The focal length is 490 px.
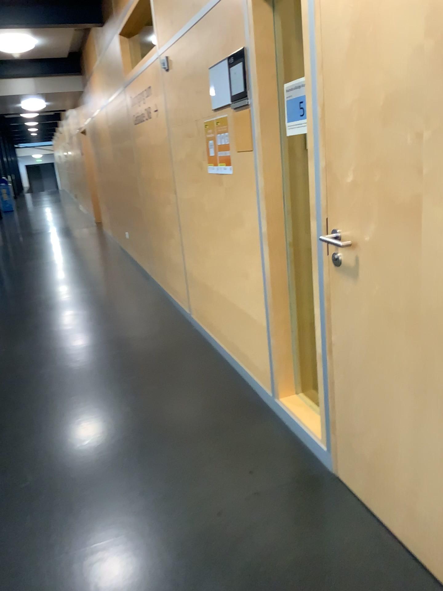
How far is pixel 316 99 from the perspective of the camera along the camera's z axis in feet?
5.54

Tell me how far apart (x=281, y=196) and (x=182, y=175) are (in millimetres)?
1339

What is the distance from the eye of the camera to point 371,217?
1.52m

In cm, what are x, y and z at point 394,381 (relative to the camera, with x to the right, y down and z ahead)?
(56, 29, 156)

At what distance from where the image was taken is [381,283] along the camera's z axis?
1539 millimetres

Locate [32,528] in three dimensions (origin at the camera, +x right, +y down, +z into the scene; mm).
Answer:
(-745, 949, 1940)

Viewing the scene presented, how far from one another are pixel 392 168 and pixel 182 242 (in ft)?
8.42

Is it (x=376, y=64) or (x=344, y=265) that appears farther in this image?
(x=344, y=265)

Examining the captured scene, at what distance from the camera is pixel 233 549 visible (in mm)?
1743

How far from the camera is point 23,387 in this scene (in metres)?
3.19

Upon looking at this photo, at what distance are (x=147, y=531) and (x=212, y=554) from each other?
28 centimetres

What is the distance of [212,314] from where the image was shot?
11.2 ft

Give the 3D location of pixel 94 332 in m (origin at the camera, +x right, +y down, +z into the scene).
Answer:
(-1.04, 0.36, 4.07)

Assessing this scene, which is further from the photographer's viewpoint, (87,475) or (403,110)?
(87,475)

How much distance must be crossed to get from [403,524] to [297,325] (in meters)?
1.06

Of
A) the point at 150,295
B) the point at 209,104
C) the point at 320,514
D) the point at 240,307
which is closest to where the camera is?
the point at 320,514

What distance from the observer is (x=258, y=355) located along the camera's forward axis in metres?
2.73

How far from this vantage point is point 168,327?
4.03m

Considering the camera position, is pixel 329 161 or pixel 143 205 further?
pixel 143 205

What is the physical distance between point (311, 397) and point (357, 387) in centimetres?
65

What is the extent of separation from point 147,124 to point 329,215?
306 cm

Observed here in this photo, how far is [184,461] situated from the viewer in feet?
7.46

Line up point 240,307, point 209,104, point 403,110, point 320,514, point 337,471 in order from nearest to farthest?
point 403,110, point 320,514, point 337,471, point 209,104, point 240,307
